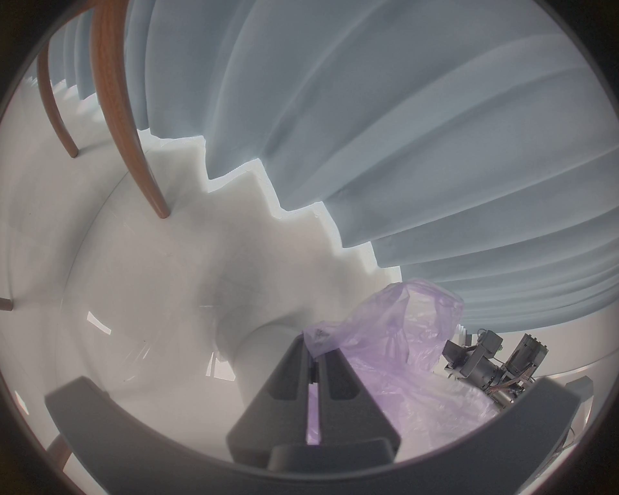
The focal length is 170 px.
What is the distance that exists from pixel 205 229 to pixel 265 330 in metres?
0.250

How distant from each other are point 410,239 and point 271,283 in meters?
0.388

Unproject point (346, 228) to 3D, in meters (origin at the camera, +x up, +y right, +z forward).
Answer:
(0.052, 0.096, 0.424)

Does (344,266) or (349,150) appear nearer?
(349,150)

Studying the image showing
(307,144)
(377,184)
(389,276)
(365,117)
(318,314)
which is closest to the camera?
(365,117)

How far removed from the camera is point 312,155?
251 millimetres

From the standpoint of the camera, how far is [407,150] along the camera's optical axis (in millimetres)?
248

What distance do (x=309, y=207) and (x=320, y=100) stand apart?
0.290 metres

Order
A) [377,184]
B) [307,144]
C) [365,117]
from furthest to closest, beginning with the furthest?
[377,184] → [307,144] → [365,117]

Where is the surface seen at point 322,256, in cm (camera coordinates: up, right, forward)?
(-2.1, 3.6, 46.3)

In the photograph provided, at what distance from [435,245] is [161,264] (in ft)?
2.040

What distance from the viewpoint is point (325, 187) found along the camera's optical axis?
13.40 inches

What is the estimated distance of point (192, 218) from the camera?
0.297 m

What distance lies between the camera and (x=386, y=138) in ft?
0.653

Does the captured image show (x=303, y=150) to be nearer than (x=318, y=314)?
Yes

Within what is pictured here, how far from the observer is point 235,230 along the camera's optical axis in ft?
1.131

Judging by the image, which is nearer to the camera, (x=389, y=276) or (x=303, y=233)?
(x=303, y=233)

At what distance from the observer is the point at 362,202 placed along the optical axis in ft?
1.187

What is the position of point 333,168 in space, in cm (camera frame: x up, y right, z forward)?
(13.0, 3.9, 25.0)

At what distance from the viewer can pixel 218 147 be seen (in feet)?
0.794

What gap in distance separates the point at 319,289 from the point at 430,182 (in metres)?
0.352

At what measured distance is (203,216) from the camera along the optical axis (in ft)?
1.020

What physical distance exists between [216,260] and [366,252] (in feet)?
1.482
